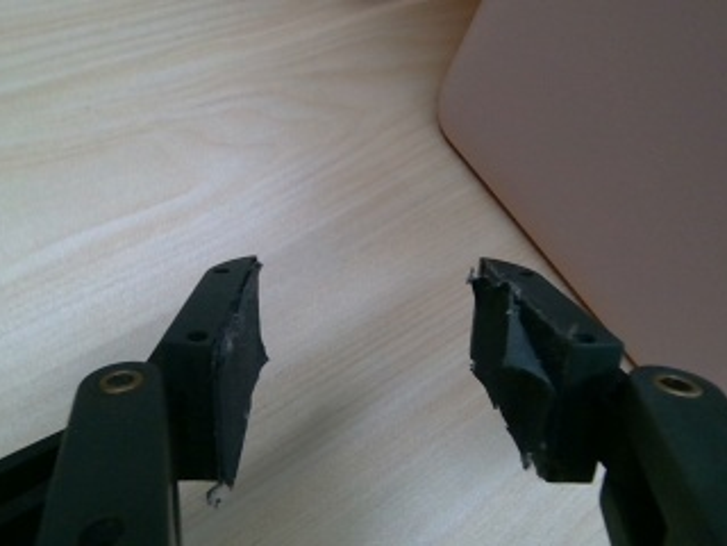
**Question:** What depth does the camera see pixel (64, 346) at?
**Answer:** approximately 12.8 centimetres

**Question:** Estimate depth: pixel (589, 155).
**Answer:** approximately 14.2 centimetres

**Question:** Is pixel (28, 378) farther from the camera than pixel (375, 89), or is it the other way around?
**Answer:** pixel (375, 89)

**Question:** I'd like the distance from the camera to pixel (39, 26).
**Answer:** approximately 16.9 centimetres

